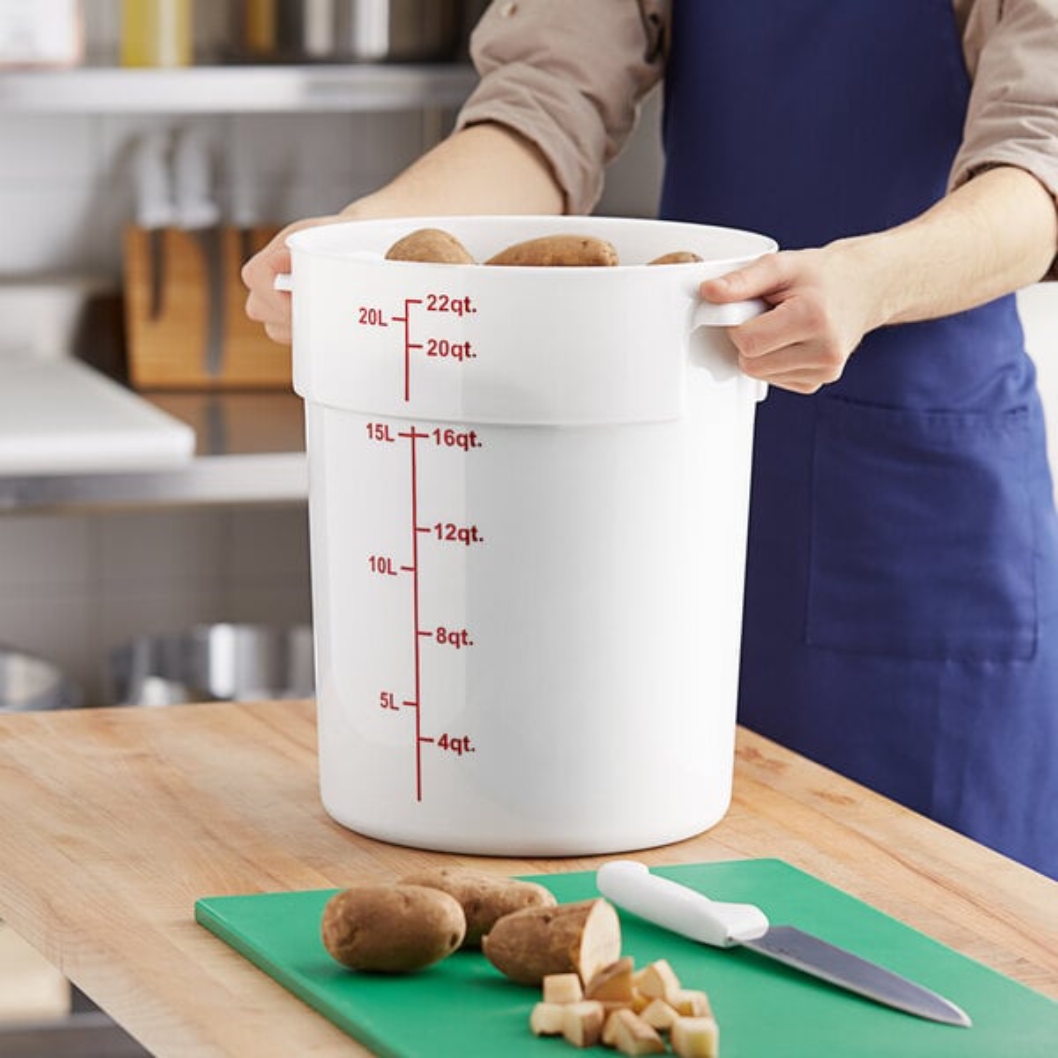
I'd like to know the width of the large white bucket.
25 cm

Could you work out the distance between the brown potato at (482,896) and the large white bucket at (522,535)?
22 cm

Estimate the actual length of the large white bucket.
37 cm

